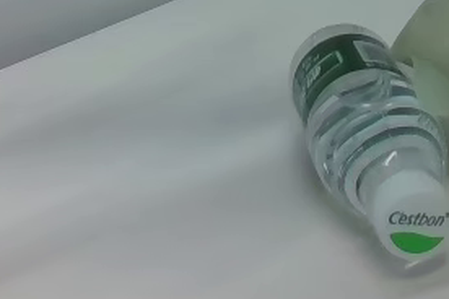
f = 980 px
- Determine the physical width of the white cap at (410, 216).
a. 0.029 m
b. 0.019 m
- a
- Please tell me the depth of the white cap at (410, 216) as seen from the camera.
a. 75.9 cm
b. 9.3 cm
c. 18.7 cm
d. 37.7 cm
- d
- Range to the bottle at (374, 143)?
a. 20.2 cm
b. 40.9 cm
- b
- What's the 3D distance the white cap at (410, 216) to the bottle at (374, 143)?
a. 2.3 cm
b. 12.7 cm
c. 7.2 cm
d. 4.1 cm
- d
